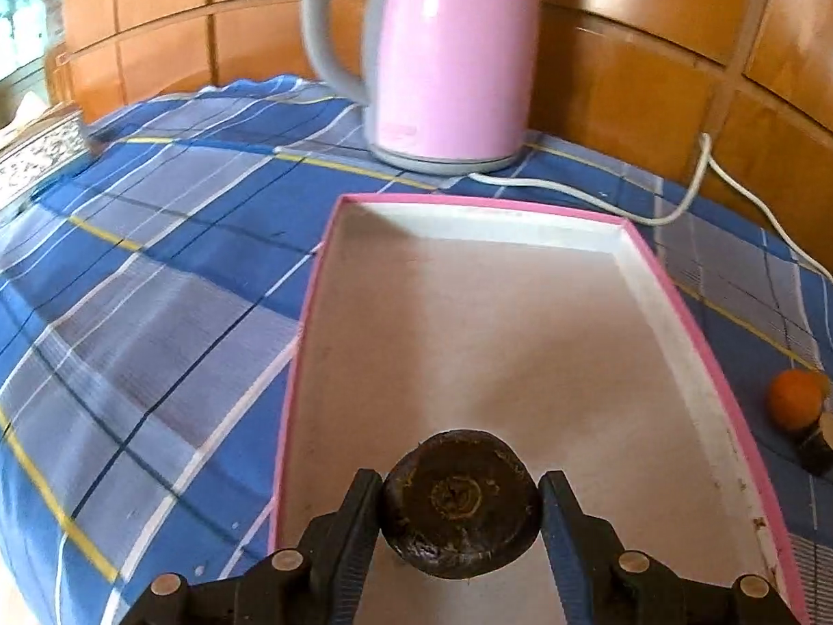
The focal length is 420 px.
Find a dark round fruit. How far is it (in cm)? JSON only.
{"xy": [462, 524], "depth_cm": 10.1}
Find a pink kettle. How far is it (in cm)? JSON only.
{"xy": [448, 29], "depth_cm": 22.4}
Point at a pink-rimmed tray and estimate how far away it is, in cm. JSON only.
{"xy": [667, 289], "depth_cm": 21.6}
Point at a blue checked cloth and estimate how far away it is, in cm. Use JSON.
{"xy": [141, 330], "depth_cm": 18.4}
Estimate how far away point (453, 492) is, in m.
0.106
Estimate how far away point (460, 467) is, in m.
0.110
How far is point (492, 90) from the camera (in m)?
0.269
